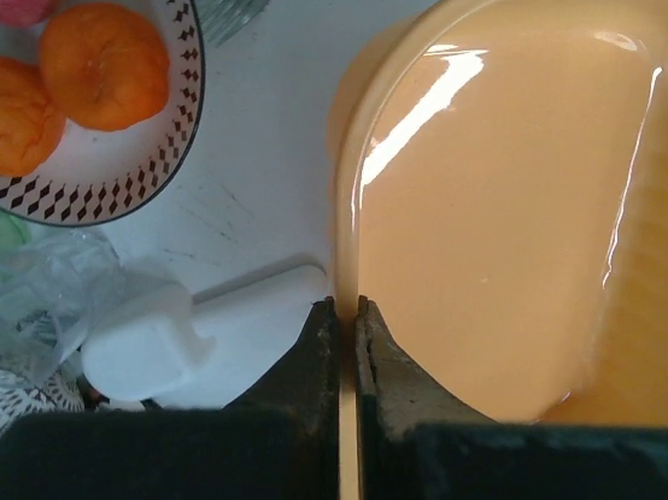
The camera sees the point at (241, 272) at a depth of 0.330 m.
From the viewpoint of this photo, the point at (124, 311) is 0.319 m away.
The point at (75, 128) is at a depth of 0.297 m.
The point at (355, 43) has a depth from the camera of 0.269 m.
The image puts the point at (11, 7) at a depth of 0.234 m.
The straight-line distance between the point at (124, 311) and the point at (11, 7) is 0.190 m.
